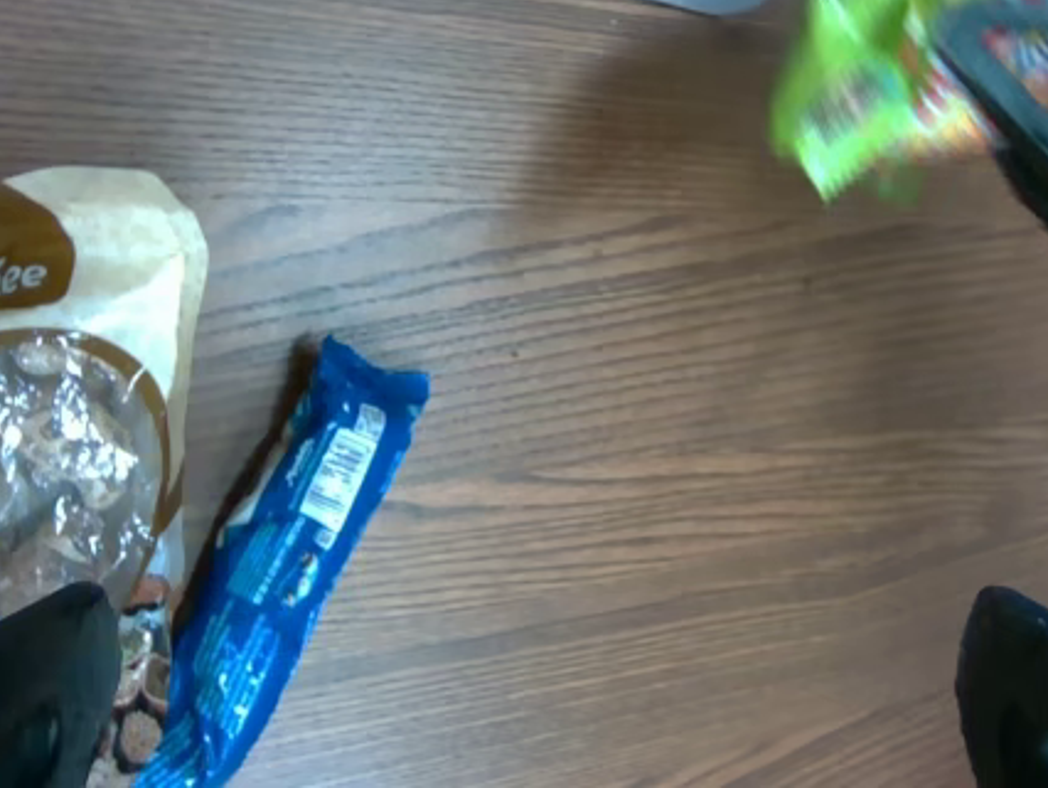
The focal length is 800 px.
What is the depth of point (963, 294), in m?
0.473
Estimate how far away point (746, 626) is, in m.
0.423
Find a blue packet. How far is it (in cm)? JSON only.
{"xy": [296, 525], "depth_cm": 29.2}
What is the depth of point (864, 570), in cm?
45.4
